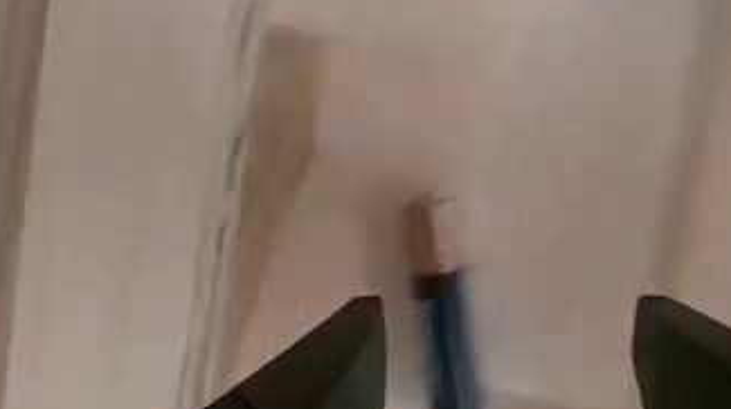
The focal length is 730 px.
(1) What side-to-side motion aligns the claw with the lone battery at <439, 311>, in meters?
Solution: left by 0.013m
